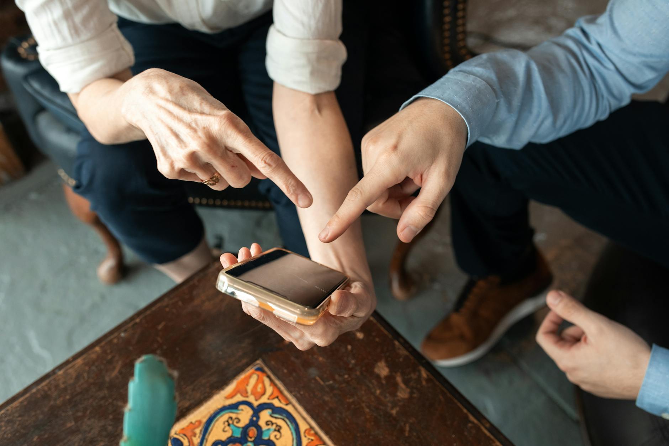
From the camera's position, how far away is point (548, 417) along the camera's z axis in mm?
1036

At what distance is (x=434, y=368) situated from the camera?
0.63 metres

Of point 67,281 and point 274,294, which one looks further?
point 67,281

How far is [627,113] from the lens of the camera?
0.79 m

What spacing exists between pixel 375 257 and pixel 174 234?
0.61 metres

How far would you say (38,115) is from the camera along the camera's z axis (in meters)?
1.02

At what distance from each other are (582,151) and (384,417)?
0.56 m

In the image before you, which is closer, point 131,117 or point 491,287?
point 131,117

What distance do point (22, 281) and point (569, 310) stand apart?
138cm

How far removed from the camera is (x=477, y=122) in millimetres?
598

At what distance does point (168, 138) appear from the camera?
0.52 m

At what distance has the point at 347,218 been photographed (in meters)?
0.52

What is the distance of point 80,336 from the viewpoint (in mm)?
1173

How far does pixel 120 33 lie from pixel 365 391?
65 centimetres

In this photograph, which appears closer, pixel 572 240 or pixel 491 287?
pixel 491 287

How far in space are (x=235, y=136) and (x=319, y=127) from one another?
9.8 inches

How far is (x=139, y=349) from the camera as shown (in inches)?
25.3

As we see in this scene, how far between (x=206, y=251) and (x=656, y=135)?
0.91 m

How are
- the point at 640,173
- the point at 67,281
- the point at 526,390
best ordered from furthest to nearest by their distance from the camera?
the point at 67,281
the point at 526,390
the point at 640,173

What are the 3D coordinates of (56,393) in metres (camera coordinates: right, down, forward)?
(-0.37, 0.23, 0.60)

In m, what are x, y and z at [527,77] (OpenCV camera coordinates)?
(0.29, -0.22, 0.66)

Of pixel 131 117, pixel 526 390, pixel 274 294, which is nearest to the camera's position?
pixel 274 294

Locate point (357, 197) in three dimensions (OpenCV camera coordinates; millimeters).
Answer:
(26, -30, 514)
